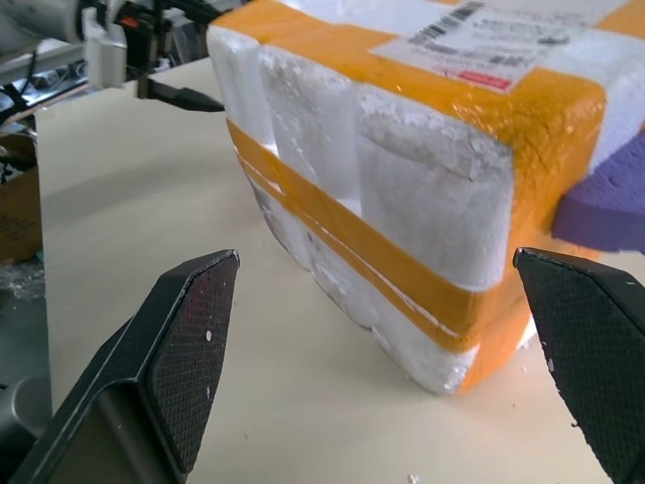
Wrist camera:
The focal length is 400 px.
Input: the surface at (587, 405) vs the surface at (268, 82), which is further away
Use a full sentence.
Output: Between the surface at (587, 405) and the surface at (268, 82), the greater distance from the camera belongs to the surface at (268, 82).
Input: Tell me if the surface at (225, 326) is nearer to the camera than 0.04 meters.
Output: No.
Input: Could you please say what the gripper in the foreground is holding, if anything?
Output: Nothing, as far as can be seen.
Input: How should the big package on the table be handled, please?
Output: Please grip it gently and evenly on opposite sides, so that its surface isn't dented or crumbled.
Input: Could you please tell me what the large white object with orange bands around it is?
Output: It looks like a white foam package wrapped in orange tape.
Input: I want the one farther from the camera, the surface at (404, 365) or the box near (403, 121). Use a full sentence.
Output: In this photo, of the surface at (404, 365) and the box near (403, 121), the more distant one is the surface at (404, 365).
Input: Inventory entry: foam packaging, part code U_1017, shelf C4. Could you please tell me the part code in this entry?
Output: U_1017
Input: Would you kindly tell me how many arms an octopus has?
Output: An octopus has eight arms.
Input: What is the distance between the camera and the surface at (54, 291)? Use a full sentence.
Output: The surface at (54, 291) is at a depth of 0.387 meters.
